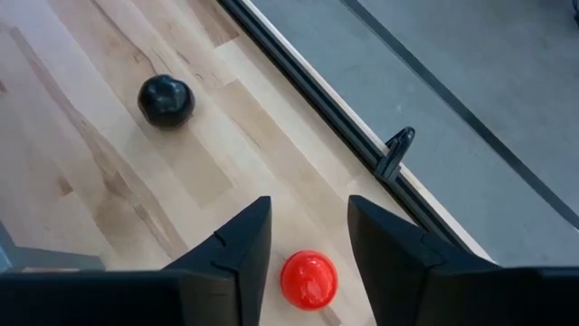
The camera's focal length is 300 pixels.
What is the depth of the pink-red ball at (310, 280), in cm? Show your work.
Physical size: about 5.5 cm
Edge pixels: (280, 280), (337, 280)
Apparent size = 337 - 280 = 57 px
Distance = focal length * physical size / apparent size = 300 * 5.5 / 57 = 28.9 cm
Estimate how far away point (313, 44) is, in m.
1.519
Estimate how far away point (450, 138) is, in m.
1.473
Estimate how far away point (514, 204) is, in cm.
140.7
